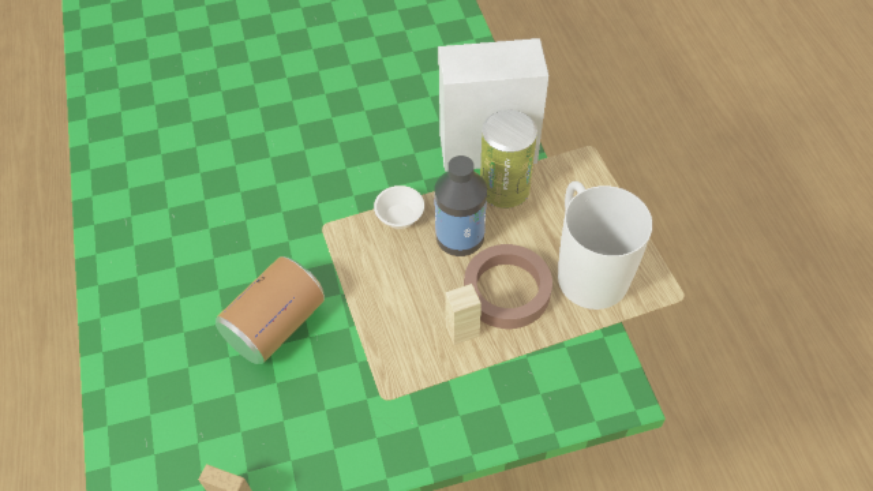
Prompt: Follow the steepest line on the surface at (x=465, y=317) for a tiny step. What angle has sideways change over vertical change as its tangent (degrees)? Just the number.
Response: 0

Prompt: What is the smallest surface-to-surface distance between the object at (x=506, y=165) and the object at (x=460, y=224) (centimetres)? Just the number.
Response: 3.0

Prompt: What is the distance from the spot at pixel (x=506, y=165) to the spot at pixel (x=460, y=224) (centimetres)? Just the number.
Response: 9.4

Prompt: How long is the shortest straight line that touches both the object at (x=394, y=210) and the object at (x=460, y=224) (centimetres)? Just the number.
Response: 2.0

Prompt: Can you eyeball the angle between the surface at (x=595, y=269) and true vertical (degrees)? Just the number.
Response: 1

